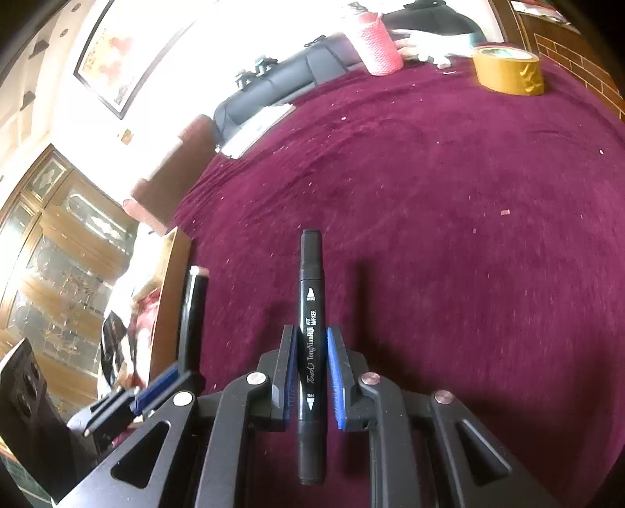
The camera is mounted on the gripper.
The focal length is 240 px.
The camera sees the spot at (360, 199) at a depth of 0.202 m.
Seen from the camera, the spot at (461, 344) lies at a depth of 0.104 m.
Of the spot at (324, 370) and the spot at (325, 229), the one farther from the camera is the spot at (325, 229).
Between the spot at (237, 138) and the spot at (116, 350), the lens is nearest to the spot at (116, 350).
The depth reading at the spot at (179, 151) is 1.312 m.
